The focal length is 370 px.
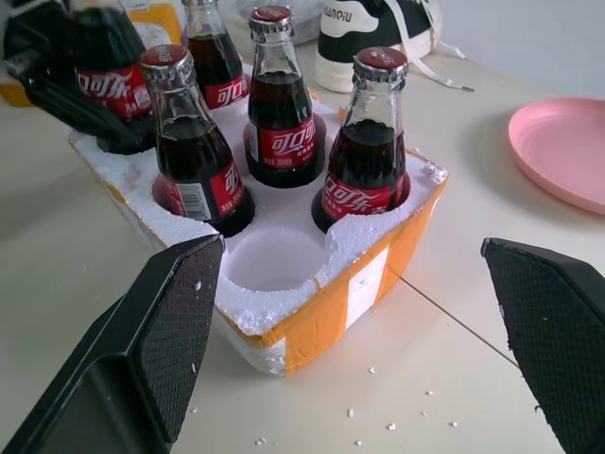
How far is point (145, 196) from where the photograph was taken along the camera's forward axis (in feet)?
0.823

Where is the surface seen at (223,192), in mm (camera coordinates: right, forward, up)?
(-50, 244, 23)

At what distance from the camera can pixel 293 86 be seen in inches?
9.99

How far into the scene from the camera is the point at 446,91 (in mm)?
503

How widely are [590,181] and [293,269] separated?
13.31 inches

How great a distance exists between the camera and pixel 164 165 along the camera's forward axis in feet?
0.747

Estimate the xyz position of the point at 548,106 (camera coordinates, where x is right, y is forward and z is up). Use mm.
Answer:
(305, 453, 148)

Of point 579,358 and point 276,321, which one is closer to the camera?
point 579,358

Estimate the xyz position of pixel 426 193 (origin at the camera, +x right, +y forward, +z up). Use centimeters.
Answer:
(8.5, 24.9, 2.3)

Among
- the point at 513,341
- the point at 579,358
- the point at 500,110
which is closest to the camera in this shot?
the point at 579,358

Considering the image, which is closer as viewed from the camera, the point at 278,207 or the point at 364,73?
the point at 364,73

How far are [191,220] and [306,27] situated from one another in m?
0.448

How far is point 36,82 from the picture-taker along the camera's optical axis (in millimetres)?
237

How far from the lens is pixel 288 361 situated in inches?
9.21

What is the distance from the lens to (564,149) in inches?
16.33

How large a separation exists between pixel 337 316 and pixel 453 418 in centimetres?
10.1

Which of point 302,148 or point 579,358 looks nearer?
point 579,358

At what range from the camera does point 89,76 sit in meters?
0.250

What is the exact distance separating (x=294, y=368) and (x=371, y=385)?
0.055 metres

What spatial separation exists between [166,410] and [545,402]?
0.075 metres

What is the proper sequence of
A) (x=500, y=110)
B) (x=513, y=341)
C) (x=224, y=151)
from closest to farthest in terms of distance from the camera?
(x=513, y=341)
(x=224, y=151)
(x=500, y=110)

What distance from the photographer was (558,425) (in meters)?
0.072
